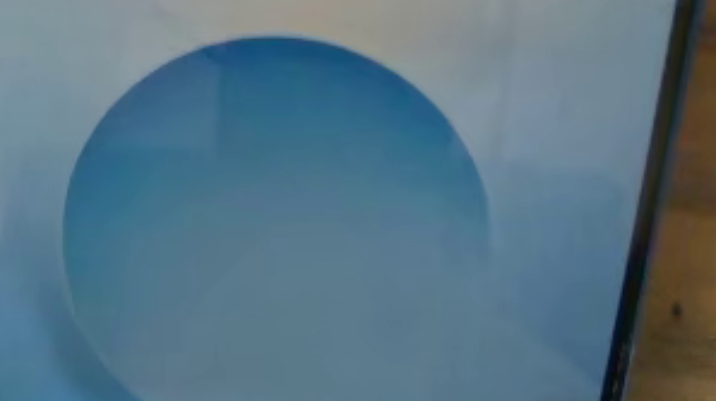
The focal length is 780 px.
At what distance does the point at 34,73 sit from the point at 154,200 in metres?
0.017

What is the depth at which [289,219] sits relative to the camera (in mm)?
77

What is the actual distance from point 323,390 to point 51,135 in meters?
0.038

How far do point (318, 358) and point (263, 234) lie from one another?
0.015m

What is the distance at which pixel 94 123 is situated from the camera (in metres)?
0.073

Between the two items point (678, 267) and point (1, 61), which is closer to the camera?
point (1, 61)

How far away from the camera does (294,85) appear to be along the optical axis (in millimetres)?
73

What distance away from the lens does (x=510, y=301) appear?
0.081m

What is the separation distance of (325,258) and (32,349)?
33 mm

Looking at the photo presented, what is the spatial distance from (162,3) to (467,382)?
49 mm

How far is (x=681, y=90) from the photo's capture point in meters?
0.086

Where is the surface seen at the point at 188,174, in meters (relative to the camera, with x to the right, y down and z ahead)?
(-0.017, -0.003, 0.075)

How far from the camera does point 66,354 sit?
8.0cm

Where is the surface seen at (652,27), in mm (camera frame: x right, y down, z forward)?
(26, -16, 74)

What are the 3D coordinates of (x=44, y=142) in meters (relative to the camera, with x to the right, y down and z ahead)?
(-0.031, -0.006, 0.073)

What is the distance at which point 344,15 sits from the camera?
72mm

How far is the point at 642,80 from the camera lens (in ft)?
0.248

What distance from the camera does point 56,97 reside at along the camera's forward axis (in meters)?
0.072

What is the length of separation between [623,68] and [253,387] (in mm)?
48
